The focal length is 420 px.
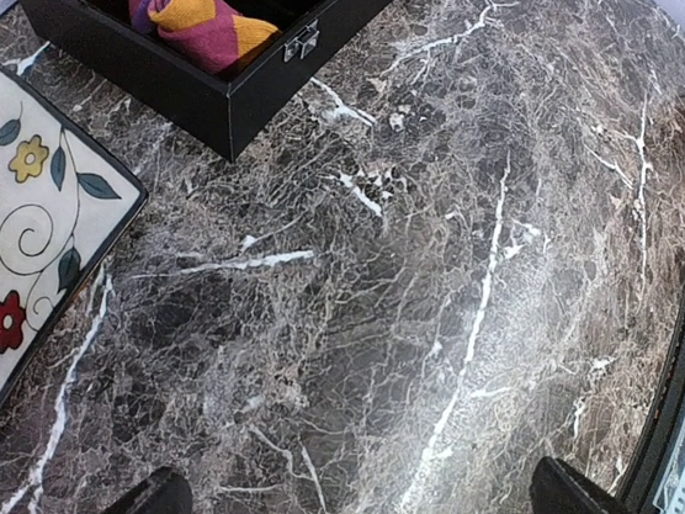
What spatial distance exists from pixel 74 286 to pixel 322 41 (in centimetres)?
22.3

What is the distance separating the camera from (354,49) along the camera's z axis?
12.59 inches

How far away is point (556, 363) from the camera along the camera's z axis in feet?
0.931

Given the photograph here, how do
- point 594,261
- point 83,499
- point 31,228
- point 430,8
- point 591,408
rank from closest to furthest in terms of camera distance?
point 83,499
point 31,228
point 591,408
point 594,261
point 430,8

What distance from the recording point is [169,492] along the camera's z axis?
0.268 feet

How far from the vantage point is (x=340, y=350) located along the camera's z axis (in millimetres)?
257

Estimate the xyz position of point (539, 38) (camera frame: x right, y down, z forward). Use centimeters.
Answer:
(20.8, -23.5, 37.8)

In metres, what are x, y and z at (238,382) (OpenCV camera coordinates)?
(-0.062, 0.075, 0.240)

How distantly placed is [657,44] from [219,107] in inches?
24.80

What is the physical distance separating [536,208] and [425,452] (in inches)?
8.09

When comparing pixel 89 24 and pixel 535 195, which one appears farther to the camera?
pixel 535 195

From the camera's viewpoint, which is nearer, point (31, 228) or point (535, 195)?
point (31, 228)

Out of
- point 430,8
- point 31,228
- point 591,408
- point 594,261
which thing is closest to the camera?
point 31,228

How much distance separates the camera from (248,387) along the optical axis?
0.788 ft

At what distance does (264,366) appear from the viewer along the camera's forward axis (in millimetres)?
245

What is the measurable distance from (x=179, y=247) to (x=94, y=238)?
5.5 centimetres

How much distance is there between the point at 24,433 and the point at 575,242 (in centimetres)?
43.4

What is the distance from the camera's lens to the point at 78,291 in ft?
0.717

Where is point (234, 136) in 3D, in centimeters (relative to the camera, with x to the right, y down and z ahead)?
(-6.5, -7.3, 24.3)

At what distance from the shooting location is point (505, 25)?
371 mm

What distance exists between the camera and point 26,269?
0.219 meters

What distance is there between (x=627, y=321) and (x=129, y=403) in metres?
0.389
